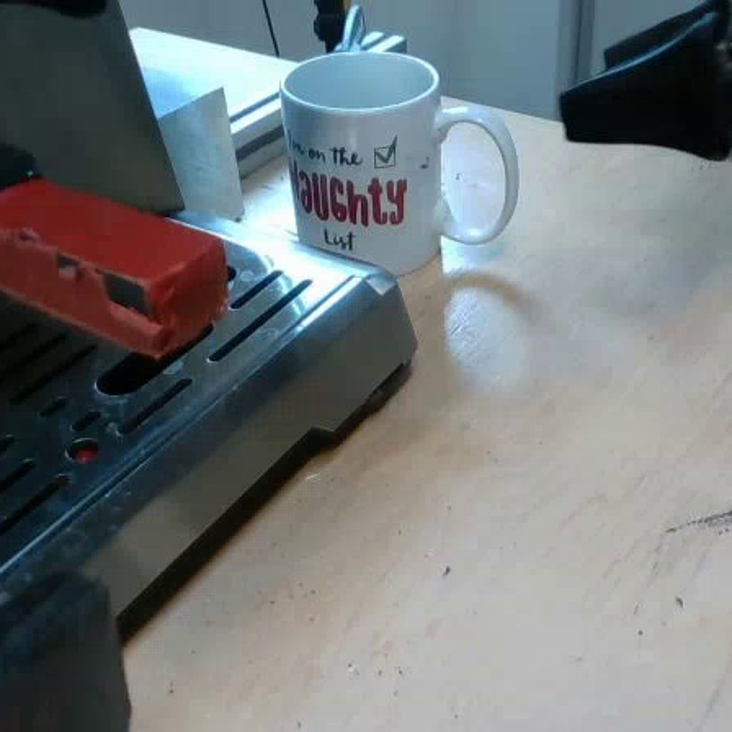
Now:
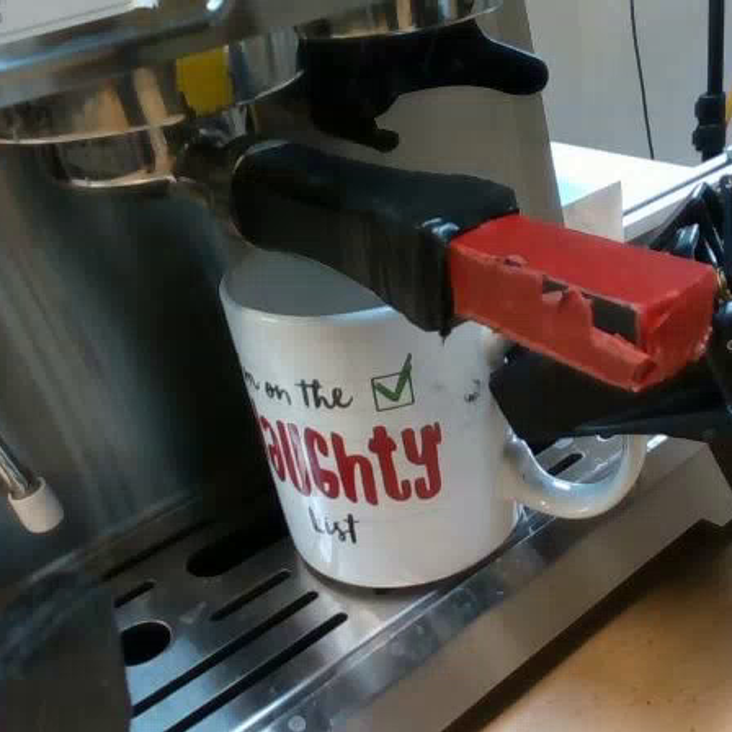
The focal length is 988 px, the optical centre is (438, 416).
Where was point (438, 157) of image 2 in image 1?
[5, 76]
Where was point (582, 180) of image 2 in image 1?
[182, 88]
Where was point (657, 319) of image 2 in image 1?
[165, 293]
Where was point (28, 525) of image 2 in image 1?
out of view
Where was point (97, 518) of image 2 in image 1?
out of view
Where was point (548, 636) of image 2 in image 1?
[170, 558]
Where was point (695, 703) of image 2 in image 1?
[313, 595]
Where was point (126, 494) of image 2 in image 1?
out of view
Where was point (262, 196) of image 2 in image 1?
out of view
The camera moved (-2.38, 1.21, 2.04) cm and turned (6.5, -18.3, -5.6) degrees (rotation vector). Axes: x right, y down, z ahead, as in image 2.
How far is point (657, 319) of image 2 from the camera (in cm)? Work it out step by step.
Same point in image 1: (165, 293)
Lens distortion: small
Without the rotation = (165, 293) rotated by (-6.5, 18.3, 5.6) degrees = (495, 399)
Shift in x = 495 - 657 = -162 px
Pixels from centre = 495 - 438 = 57 px
Depth = (focal length * move right - pixels from centre * move ahead) / shift = (988 * (-2.38) - 57 * 2.04) / (-162) = (-2351.44 - 116.28) / (-162) = -2467.72 / (-162) = 15.2 cm
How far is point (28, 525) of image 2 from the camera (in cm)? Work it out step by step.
Same point in image 1: out of view, so can't triangulate
Depth ≈ 32.5 cm
